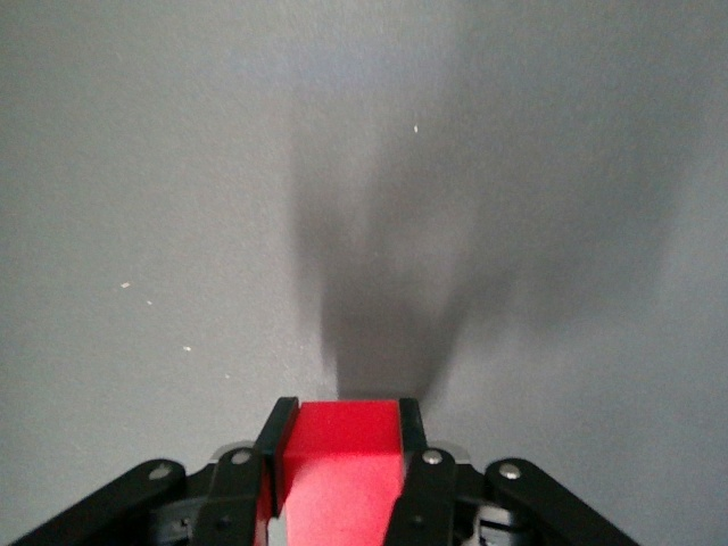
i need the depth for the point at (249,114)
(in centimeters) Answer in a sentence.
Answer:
It's 15.9 centimetres away.
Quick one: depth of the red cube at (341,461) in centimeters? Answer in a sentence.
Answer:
It's 12.2 centimetres away.
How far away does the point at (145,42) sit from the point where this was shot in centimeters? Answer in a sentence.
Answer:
Its depth is about 15.6 centimetres.
